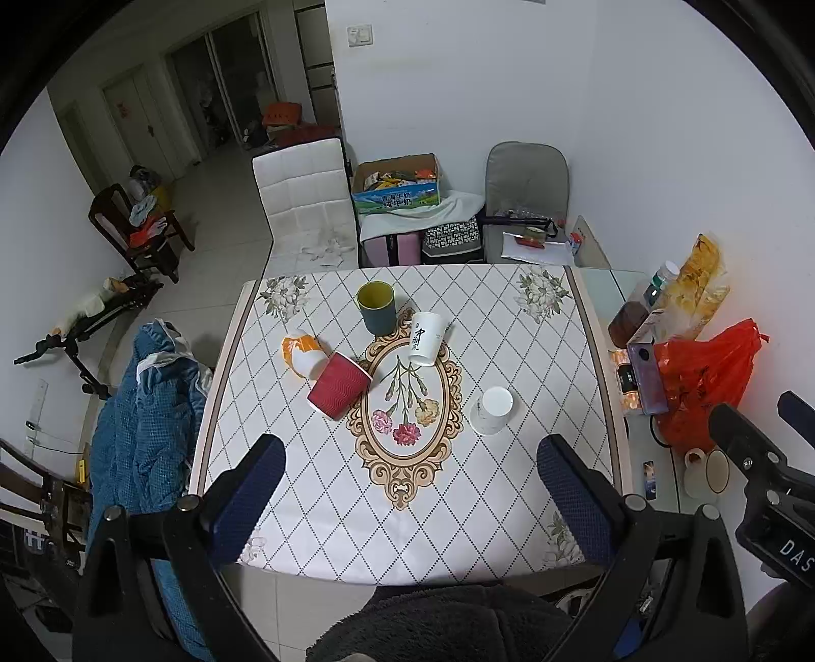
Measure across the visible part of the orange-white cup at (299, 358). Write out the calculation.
Physical span ≈ 7.0 cm
Opposite edges: (290, 368), (317, 341)
Span in pixels = √((317 − 290)² + (368 − 341)²) = 38 px
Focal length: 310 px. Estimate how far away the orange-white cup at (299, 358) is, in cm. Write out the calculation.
Distance = focal length × physical span / span in pixels = 310 × 7.0 / 38 = 57.1 cm
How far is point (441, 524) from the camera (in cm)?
43.8
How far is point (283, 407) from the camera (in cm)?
56.1
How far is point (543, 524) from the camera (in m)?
0.420
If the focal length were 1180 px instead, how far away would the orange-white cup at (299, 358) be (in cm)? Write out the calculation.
Distance = focal length × physical span / span in pixels = 1180 × 7.0 / 38 = 217.4 cm
